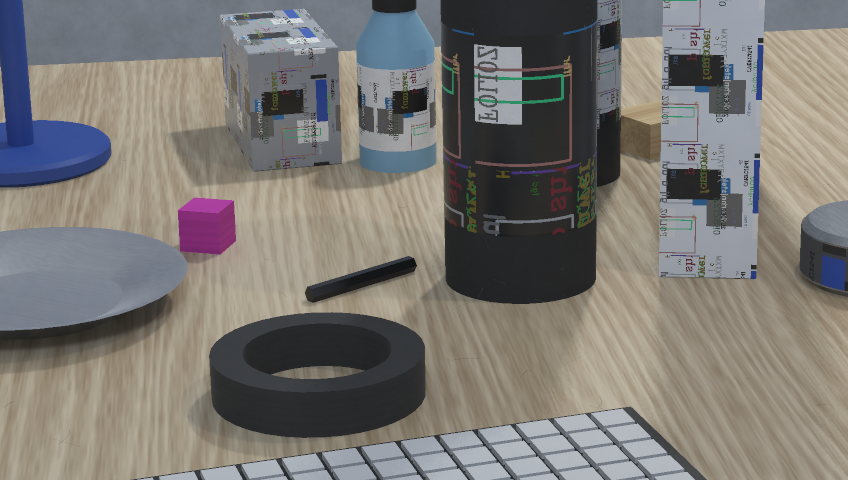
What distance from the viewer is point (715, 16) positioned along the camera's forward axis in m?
1.216

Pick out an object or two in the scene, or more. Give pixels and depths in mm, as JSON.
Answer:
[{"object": "box", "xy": [281, 89], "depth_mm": 1472}, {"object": "cube", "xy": [206, 225], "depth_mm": 1320}]

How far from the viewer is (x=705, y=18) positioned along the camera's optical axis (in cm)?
121.7

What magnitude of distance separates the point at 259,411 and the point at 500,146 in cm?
22.9

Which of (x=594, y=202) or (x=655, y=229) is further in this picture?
(x=655, y=229)

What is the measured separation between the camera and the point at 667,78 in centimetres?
123.1

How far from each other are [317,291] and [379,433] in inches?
7.46

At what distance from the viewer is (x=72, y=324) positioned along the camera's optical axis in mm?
1163

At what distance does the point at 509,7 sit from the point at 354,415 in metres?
0.253

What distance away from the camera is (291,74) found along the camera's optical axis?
1.470 metres

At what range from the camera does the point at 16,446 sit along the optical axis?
41.74 inches

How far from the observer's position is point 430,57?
57.72 inches

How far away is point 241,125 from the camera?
4.980 ft

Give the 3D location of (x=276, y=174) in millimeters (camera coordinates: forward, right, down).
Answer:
(1479, -100, -44)

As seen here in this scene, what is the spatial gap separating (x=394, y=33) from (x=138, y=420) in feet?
1.467

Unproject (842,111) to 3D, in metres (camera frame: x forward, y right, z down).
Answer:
(1.600, 0.307, -0.094)

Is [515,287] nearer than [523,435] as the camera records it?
No
